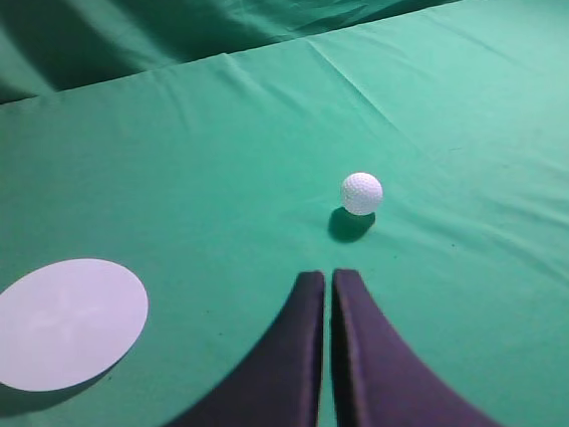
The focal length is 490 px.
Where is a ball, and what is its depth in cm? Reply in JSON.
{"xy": [362, 192], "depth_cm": 43.5}
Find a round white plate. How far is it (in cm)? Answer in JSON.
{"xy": [74, 314], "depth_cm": 38.3}
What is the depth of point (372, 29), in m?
0.793
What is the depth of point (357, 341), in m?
0.085
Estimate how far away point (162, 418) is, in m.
0.327
